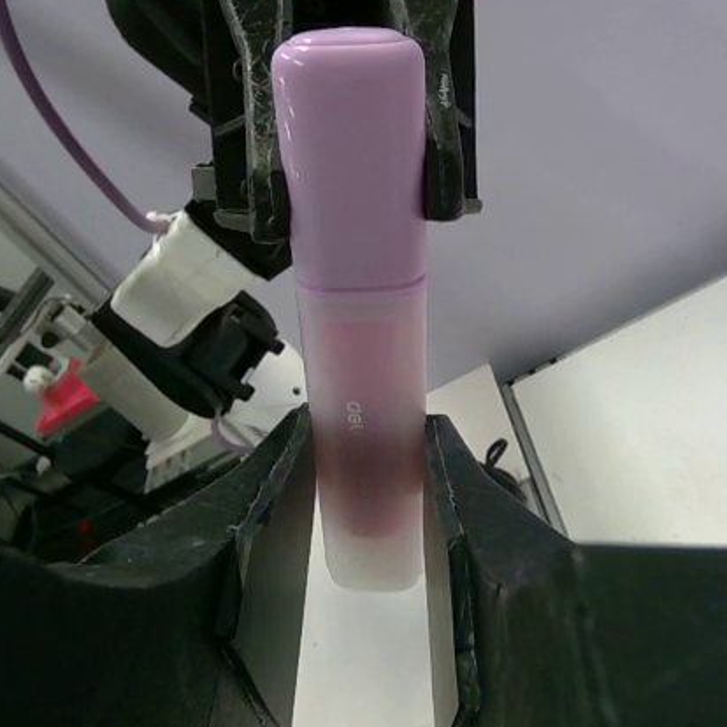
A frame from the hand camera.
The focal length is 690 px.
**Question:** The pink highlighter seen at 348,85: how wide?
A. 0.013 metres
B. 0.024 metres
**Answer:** B

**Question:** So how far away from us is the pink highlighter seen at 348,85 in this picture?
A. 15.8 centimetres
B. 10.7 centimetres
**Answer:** B

